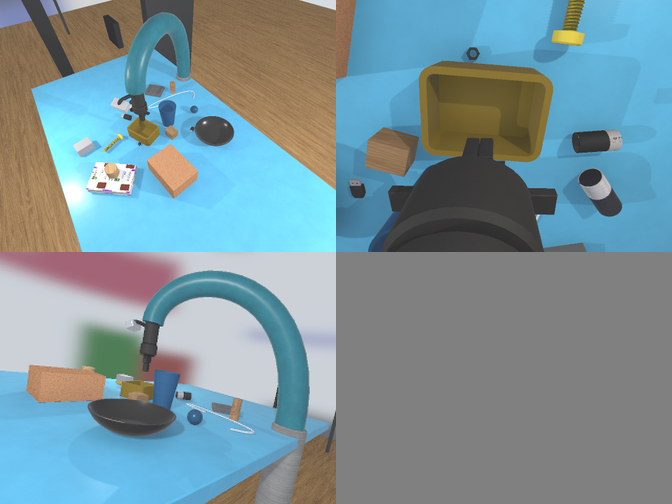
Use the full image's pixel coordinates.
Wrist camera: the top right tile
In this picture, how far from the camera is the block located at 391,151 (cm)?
22.7 centimeters

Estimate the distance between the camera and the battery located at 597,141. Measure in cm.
24.9 centimeters

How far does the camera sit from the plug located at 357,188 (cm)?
27.9 centimeters

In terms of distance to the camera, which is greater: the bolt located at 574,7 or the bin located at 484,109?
the bin

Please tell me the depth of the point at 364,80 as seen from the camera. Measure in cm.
22.8 centimeters

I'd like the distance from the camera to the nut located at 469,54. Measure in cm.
21.8 centimeters

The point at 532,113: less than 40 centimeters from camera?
yes

